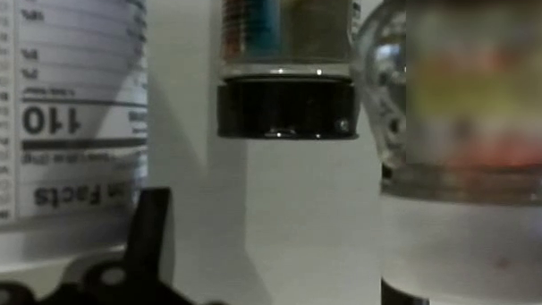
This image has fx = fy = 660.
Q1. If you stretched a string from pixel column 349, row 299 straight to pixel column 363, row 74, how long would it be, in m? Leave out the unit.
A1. 0.431

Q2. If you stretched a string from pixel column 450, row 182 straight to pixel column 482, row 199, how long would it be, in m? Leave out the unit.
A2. 0.009

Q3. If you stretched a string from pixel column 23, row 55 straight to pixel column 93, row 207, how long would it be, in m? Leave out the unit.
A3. 0.032

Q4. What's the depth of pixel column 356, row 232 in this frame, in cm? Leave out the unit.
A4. 56.7

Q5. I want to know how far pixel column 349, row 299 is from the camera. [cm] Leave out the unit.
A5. 57.2

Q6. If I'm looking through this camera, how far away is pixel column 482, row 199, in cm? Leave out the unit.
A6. 14.1

